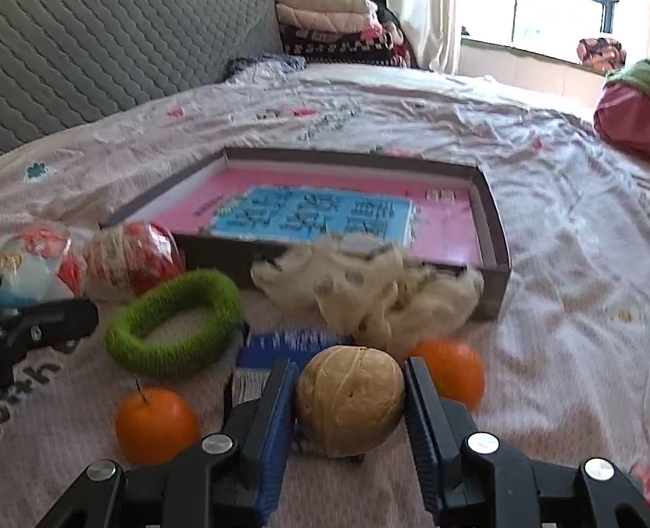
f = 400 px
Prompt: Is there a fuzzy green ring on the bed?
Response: Yes, a fuzzy green ring is lying on the bed.

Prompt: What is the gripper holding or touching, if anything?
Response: A walnut

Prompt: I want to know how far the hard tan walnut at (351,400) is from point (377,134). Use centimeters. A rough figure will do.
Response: 55 cm.

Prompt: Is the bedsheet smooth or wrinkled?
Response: The bedsheet is wrinkled.

